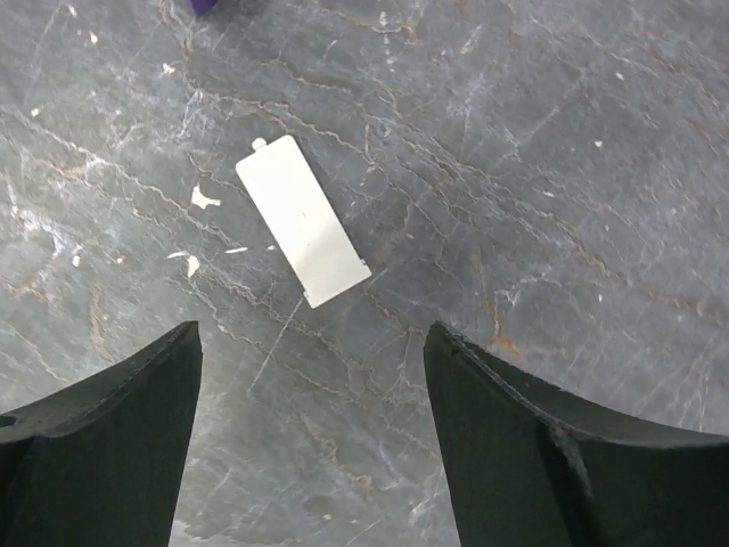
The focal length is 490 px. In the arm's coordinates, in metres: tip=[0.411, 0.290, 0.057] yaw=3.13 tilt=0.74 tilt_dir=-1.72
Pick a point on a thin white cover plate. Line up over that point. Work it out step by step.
Thin white cover plate: pixel (275, 171)
Going straight down, the gripper lands at: (299, 300)
Gap right in the image: about -0.009 m
Gap up in the image: about 0.049 m
Image right, in the arm's axes = (cos(yaw), sin(yaw)) = (cos(3.13), sin(3.13)) = (-1.000, 0.012)
Image up, in the arm's axes = (-sin(yaw), cos(yaw)) = (-0.012, -1.000)
Move = gap right * image right + gap up * image up = -0.009 * (-1.000, 0.012) + 0.049 * (-0.012, -1.000) = (0.008, -0.049) m
New position = tip + move = (0.411, 0.290) + (0.008, -0.049) = (0.419, 0.241) m
Length of the move = sqrt(0.008^2 + (-0.049)^2) = 0.050 m
Lined up before moving (within 0.02 m)? 0.050 >= 0.02, so no
